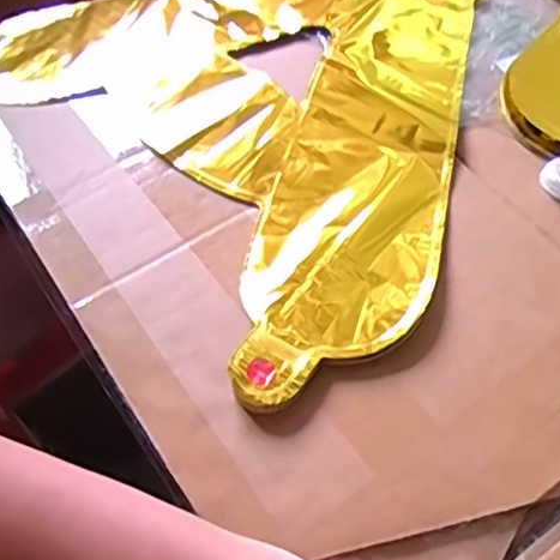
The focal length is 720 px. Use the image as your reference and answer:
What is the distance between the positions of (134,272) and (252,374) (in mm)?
109

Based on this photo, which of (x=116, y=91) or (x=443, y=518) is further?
(x=116, y=91)

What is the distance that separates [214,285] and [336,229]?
79 millimetres

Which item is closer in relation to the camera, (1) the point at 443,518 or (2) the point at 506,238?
(1) the point at 443,518

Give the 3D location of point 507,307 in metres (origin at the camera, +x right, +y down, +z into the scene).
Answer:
(0.125, 0.015, 0.397)

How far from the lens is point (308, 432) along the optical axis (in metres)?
0.360

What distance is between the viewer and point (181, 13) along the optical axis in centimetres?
56.4

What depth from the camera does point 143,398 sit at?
0.378 meters

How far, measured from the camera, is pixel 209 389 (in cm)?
37.6

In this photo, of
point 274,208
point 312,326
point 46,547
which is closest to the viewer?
point 46,547

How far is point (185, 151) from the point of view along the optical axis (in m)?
0.478

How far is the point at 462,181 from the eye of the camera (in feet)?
1.476

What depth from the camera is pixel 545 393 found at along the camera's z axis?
36.7 centimetres

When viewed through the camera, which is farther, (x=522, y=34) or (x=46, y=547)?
(x=522, y=34)

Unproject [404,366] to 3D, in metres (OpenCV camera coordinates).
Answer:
(0.065, 0.045, 0.377)

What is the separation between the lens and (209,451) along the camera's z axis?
0.358m

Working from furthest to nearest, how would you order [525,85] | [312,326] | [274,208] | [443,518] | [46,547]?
1. [525,85]
2. [274,208]
3. [312,326]
4. [443,518]
5. [46,547]

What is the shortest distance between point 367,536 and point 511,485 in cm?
7.3

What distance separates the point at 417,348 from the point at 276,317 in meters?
0.077

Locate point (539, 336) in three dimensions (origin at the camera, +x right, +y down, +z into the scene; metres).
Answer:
(0.138, 0.030, 0.385)

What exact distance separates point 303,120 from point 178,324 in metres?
0.174

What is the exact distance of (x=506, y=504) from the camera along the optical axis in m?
0.335

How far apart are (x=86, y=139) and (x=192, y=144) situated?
0.076 meters
